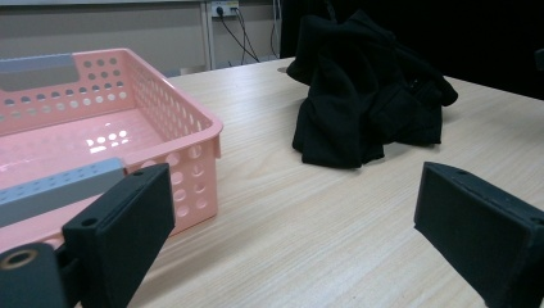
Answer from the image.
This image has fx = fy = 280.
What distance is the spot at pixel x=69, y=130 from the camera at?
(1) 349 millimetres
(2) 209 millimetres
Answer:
(1) 349 millimetres
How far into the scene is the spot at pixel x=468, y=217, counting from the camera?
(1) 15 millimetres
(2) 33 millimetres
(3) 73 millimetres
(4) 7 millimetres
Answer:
(3) 73 millimetres
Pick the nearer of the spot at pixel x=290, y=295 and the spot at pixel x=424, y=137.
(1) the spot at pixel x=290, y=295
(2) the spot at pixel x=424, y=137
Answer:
(1) the spot at pixel x=290, y=295
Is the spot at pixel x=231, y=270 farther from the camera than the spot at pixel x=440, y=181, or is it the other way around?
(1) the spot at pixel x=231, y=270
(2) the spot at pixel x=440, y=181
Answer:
(1) the spot at pixel x=231, y=270
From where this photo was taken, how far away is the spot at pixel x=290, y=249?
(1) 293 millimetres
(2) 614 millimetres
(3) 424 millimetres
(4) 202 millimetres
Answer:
(4) 202 millimetres
